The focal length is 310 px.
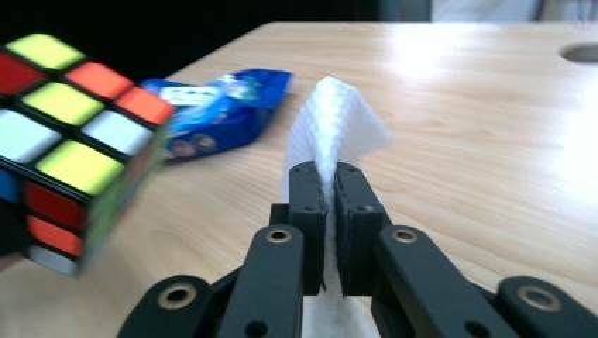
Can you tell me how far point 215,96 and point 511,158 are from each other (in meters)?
0.285

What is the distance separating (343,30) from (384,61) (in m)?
0.164

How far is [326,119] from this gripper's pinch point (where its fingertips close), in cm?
2.6

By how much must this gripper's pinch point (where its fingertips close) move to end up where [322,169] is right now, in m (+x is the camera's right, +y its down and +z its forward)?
(-0.001, -0.006, -0.014)

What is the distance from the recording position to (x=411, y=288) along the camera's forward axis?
2.12 inches

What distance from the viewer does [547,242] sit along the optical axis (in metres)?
0.174

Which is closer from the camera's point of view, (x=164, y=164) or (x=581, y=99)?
(x=581, y=99)

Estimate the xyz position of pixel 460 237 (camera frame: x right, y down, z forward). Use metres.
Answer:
(0.100, 0.042, 0.188)

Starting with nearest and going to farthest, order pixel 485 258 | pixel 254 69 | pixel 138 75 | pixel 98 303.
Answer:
pixel 485 258, pixel 98 303, pixel 254 69, pixel 138 75

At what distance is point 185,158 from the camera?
0.330m

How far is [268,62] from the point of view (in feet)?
1.614

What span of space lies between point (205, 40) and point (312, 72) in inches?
38.26

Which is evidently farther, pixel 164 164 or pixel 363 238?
pixel 164 164

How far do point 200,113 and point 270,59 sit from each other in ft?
0.715

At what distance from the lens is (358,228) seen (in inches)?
2.93

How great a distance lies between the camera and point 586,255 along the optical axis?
164mm

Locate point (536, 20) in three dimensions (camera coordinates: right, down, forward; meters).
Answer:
(1.055, -0.657, 1.345)

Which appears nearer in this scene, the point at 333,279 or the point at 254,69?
the point at 333,279

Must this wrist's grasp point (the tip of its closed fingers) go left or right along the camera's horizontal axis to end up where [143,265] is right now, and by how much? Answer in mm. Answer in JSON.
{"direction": "left", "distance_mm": 126}

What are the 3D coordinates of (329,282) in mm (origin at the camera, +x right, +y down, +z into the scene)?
(9, 33, 89)

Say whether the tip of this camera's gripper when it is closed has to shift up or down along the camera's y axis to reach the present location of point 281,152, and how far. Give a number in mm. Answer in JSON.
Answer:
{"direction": "up", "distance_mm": 22}

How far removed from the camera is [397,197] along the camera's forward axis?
22.3 cm

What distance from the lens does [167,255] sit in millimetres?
232

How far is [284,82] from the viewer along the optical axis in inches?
14.14

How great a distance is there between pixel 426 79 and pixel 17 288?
42.6 cm

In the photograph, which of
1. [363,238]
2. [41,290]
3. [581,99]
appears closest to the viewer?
[363,238]

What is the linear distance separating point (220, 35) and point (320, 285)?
1.360 metres
